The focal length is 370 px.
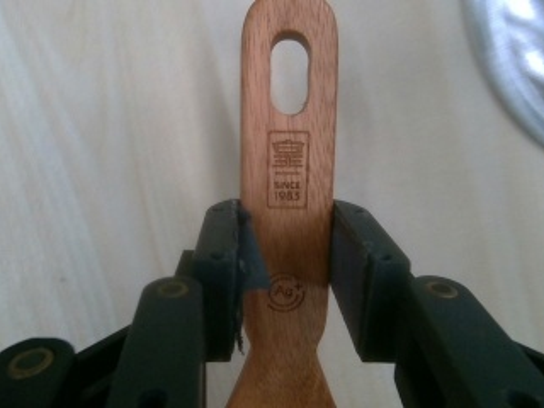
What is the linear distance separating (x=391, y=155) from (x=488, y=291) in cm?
6.6

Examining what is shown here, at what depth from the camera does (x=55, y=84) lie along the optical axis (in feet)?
0.41

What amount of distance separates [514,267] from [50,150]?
179mm

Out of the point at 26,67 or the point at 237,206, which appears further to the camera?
the point at 26,67

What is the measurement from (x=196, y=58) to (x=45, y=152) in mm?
63

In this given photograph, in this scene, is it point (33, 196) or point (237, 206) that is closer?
point (237, 206)

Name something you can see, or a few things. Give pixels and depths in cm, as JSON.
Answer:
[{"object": "wooden utensil", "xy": [289, 170], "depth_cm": 8.4}]

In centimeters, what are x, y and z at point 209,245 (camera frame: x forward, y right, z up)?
(7.2, -1.2, -0.8)

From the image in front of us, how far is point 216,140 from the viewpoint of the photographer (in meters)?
0.13

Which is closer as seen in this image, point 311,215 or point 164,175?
point 311,215

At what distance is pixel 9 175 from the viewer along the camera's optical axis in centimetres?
12.4

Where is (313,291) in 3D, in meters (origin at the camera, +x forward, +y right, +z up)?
(0.088, 0.010, -0.021)

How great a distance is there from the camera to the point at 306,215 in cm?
8.6

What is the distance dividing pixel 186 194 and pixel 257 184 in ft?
0.18

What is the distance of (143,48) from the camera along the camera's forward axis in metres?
0.13

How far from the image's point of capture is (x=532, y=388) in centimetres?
4.8

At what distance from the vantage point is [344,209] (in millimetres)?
88

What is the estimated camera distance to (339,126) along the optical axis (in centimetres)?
13.8
